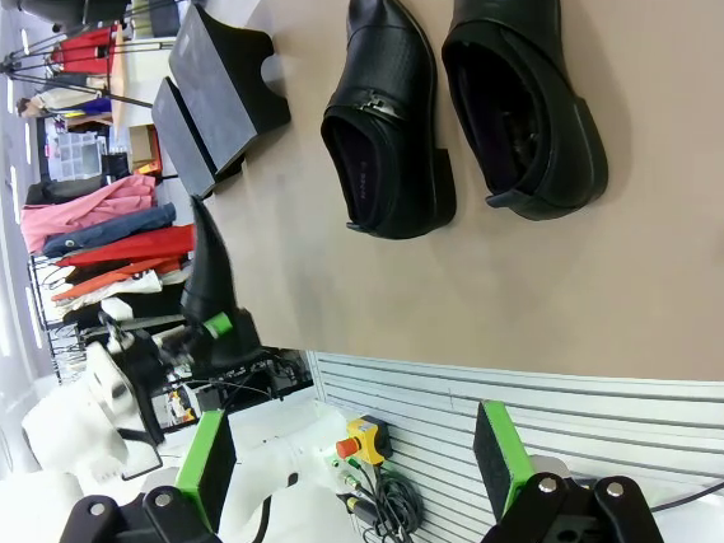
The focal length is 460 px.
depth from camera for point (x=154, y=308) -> That's 76.6 inches.
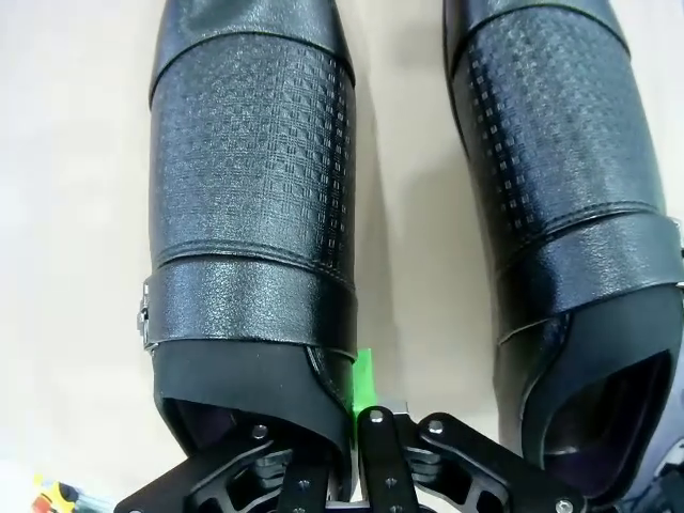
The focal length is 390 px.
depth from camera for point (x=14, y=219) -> That's 7.5 inches.
